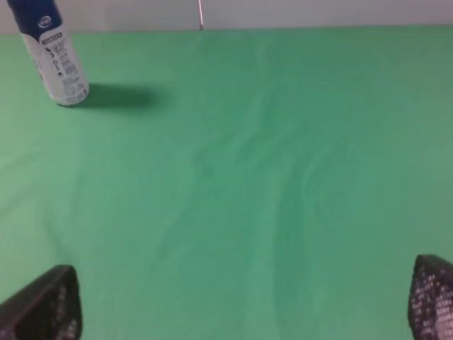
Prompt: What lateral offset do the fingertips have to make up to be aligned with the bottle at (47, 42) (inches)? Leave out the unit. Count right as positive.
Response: -7.8

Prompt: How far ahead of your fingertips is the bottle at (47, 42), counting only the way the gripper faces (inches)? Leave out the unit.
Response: 15.6

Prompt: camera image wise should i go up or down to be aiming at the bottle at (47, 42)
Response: up

